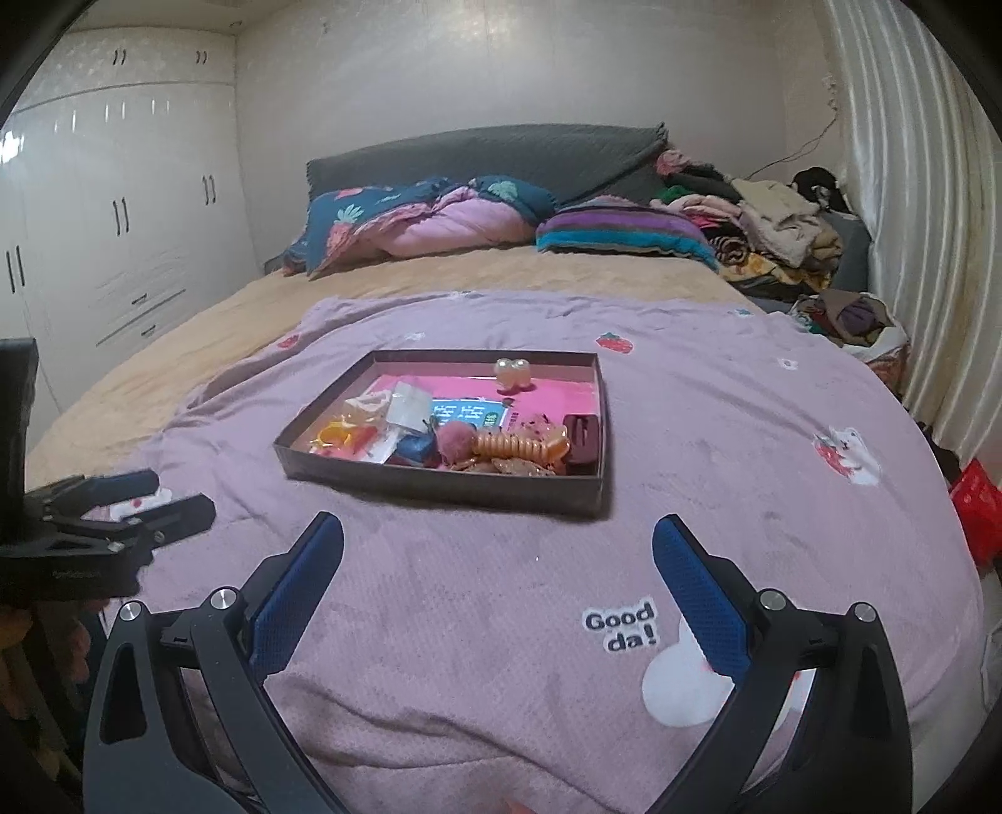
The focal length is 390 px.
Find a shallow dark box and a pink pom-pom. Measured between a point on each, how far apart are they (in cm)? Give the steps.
Shallow dark box: pixel (579, 496), depth ~ 27.5 cm
Pink pom-pom: pixel (457, 436), depth ~ 32.3 cm
Gap in the image plane ~ 10.3 cm
Depth gap = 32.3 - 27.5 = 4.8 cm
Distance = sqrt(gap in the image plane**2 + depth gap**2) = sqrt(10.3**2 + 4.8**2) = 11.4 cm
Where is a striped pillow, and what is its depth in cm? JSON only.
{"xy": [607, 221], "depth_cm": 113.7}
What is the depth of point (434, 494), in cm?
30.1
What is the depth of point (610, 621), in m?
0.209
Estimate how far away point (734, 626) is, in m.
0.060
